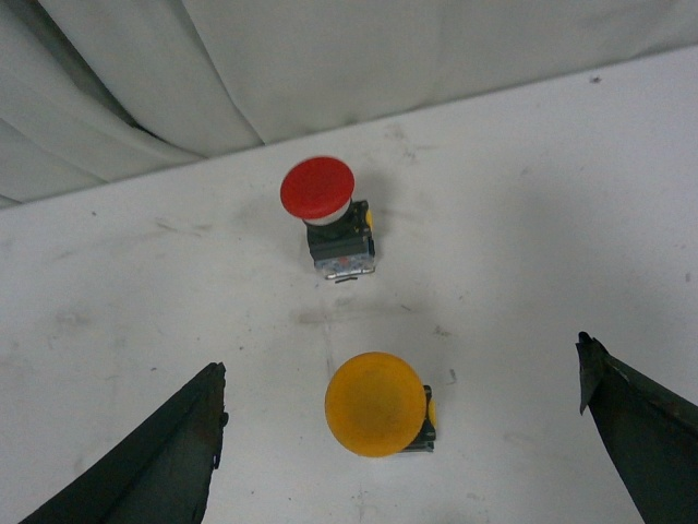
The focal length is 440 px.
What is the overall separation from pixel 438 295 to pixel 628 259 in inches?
4.23

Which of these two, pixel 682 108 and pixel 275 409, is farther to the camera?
pixel 682 108

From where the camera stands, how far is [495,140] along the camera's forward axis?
0.984ft

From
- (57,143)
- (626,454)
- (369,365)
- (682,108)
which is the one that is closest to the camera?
(626,454)

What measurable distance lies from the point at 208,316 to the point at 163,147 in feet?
0.447

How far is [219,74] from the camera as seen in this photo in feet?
0.865

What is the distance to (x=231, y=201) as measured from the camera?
1.066 ft

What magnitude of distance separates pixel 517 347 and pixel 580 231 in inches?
3.27

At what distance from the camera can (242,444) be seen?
23.9 cm

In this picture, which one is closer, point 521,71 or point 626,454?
point 626,454

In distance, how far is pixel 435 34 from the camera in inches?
10.29

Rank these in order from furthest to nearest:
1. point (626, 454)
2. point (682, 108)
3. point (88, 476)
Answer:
1. point (682, 108)
2. point (626, 454)
3. point (88, 476)

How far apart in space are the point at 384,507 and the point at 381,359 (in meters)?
0.091

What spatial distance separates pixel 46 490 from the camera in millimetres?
251

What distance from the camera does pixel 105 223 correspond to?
344 millimetres

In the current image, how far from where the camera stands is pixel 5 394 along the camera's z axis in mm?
288

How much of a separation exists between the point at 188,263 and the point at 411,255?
0.515ft

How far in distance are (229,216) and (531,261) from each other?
208 mm

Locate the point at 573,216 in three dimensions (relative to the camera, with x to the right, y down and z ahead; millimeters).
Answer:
(135, -31, 262)

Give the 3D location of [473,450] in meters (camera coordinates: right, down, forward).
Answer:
(0.061, 0.090, 0.213)

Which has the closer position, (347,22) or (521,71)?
(347,22)

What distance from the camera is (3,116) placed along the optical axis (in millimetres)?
268

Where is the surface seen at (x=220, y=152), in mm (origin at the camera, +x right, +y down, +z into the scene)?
(-102, -91, 344)
